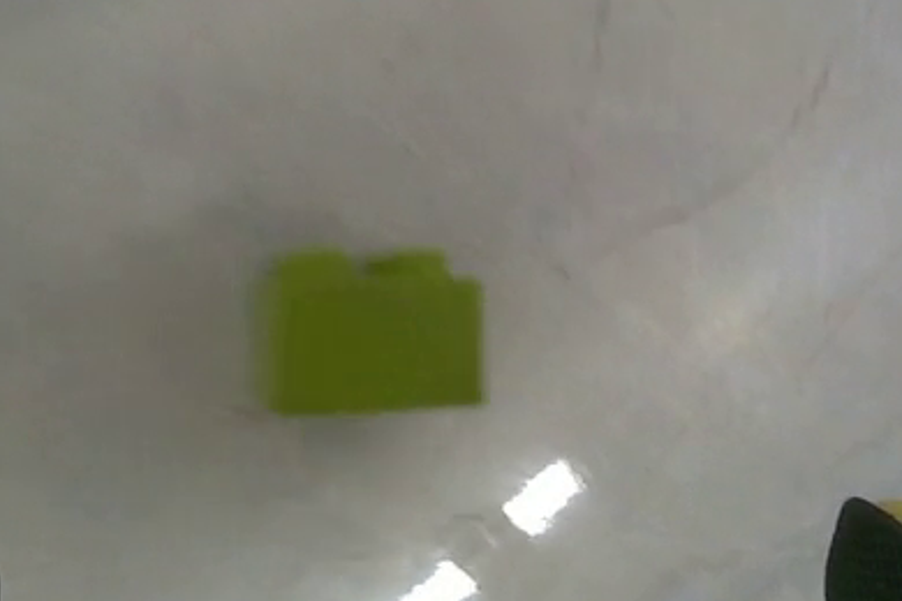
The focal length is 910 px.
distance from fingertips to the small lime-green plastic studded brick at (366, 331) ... 1.8 inches.
